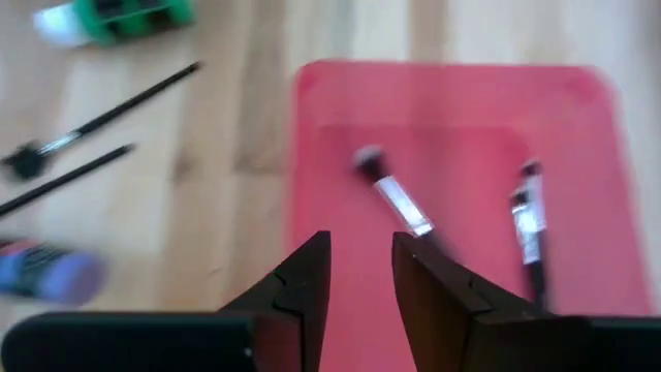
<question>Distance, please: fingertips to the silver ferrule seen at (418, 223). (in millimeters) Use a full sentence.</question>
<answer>Measured at the fingertips, my distance to the silver ferrule seen at (418, 223) is 127 millimeters.</answer>
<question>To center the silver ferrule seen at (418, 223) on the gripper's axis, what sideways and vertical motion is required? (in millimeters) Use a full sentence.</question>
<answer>In the tool frame, pointing the fingers straight at the silver ferrule seen at (418, 223) calls for a shift of 48 millimeters right and 47 millimeters down.</answer>
